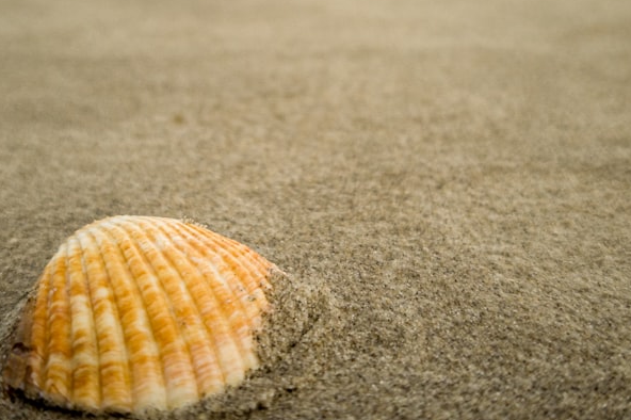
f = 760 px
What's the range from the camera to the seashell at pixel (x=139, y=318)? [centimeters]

Somewhere near 9.4 cm.

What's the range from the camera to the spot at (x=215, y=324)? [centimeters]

Somewhere near 9.5 cm.

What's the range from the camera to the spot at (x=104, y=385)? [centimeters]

Somewhere near 9.1 cm.

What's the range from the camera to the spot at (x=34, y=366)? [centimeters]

Somewhere near 9.3 cm.

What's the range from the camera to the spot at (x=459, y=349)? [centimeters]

Somewhere near 10.1 cm.

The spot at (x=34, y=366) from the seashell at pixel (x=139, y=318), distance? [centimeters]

About 1.4 cm, straight-line.

